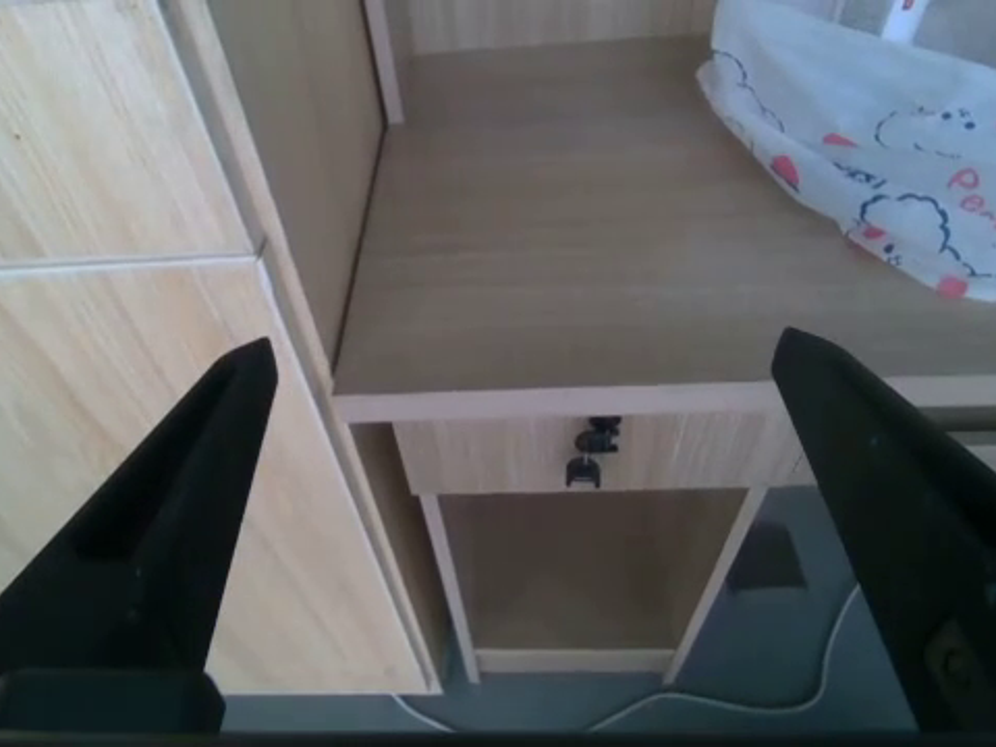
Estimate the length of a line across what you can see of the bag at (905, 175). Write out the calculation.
Actual size: about 13.0 cm
Edges: (890, 264), (928, 50)
Apparent size = sqrt((928 - 890)^2 + (264 - 50)^2) = 217 px
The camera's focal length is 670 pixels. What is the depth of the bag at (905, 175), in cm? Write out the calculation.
Distance from the camera = focal length * actual size / apparent size = 670 * 13.0 / 217 = 40.1 cm
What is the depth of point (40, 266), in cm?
34.9
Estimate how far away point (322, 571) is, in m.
0.608
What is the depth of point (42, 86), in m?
0.285
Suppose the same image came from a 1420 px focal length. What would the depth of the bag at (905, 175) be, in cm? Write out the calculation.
Distance from the camera = focal length * actual size / apparent size = 1420 * 13.0 / 217 = 85.1 cm
